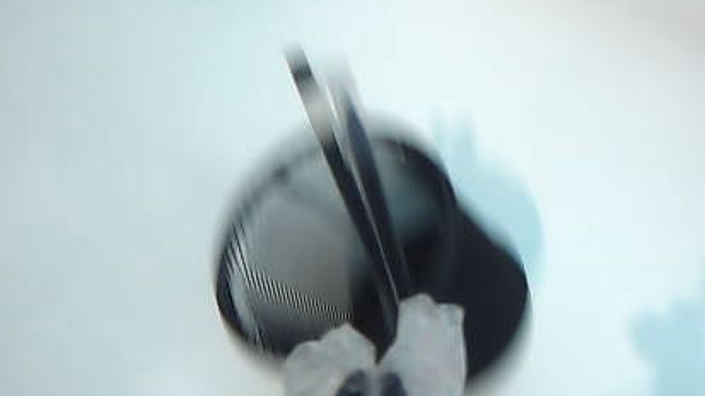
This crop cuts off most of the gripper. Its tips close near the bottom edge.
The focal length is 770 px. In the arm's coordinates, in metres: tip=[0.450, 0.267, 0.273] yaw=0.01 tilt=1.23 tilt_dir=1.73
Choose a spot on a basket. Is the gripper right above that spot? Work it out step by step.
Basket: at (285, 267)
Spot straight below the gripper: below the image
Error right in the image ≈ -0.105 m
Error up in the image ≈ 0.085 m
Image right, in the arm's axes = (cos(yaw), sin(yaw)) = (cos(0.01), sin(0.01)) = (1.000, 0.010)
Image up, in the arm's axes = (-sin(yaw), cos(yaw)) = (-0.010, 1.000)
Move = error right × image right + error up × image up = -0.105 × (1.000, 0.010) + 0.085 × (-0.010, 1.000) = (-0.106, 0.084) m
Goal = tip + move = (0.450, 0.267) + (-0.106, 0.084) = (0.344, 0.351) m
Distance to move = √((-0.106)² + 0.084²) = 0.135 m
Lined up (within 0.02 m)? 0.135 ≥ 0.02, so no
